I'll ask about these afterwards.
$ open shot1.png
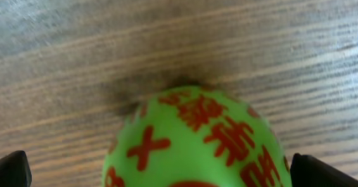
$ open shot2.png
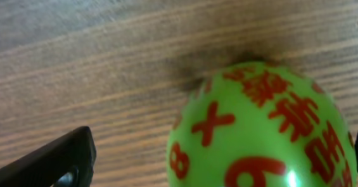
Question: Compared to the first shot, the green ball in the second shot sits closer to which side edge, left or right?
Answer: right

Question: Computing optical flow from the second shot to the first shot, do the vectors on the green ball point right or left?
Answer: left

